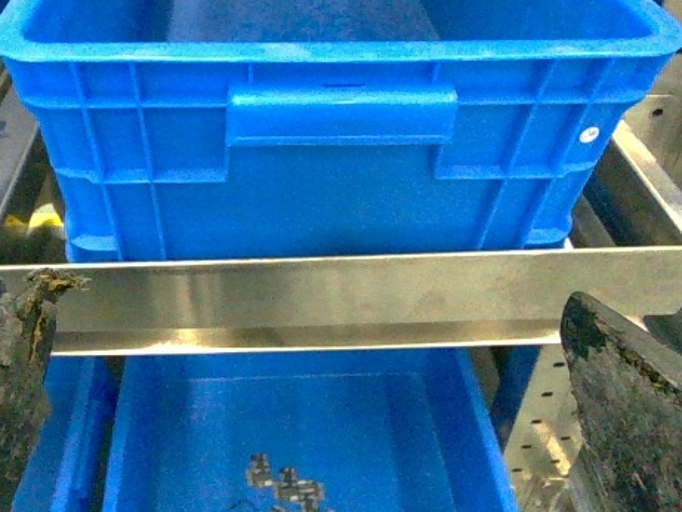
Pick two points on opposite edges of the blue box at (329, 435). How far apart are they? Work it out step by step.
Physical span: about 43.9 cm
Endpoints: (114, 435), (493, 435)
Span in pixels = 493 - 114 = 379 px
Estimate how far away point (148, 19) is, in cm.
60.1
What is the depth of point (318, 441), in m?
0.80
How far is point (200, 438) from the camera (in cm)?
80.8
